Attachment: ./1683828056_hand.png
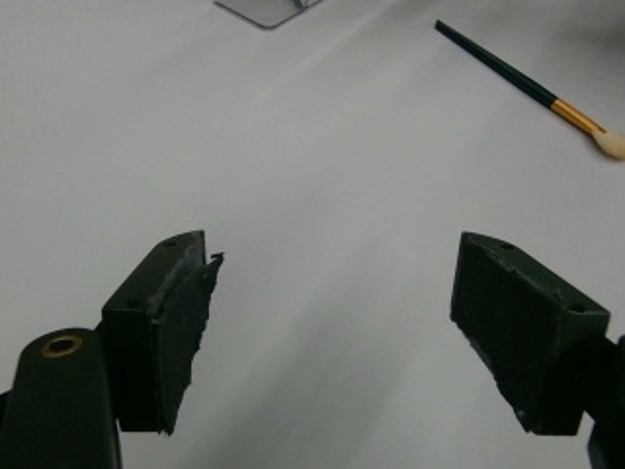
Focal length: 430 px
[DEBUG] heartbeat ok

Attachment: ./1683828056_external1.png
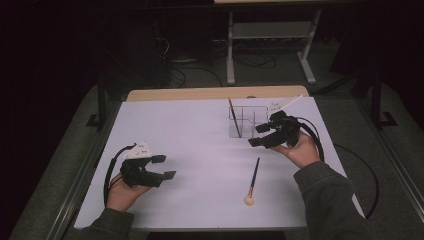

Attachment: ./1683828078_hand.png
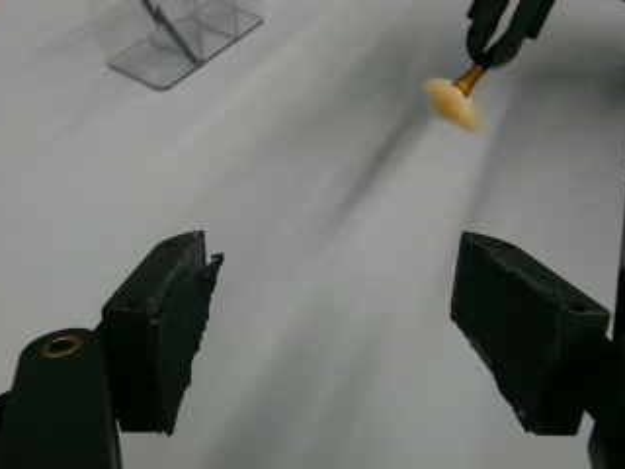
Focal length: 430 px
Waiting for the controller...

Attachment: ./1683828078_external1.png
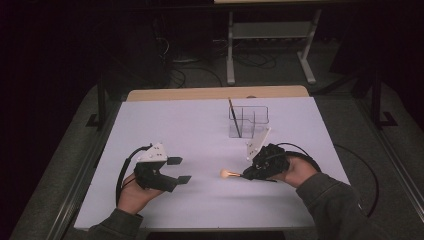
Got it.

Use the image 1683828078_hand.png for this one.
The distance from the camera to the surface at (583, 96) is thirty-three centimetres.
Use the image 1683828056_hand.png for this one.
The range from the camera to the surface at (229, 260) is twenty centimetres.
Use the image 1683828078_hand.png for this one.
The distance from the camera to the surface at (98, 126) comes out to twenty-seven centimetres.
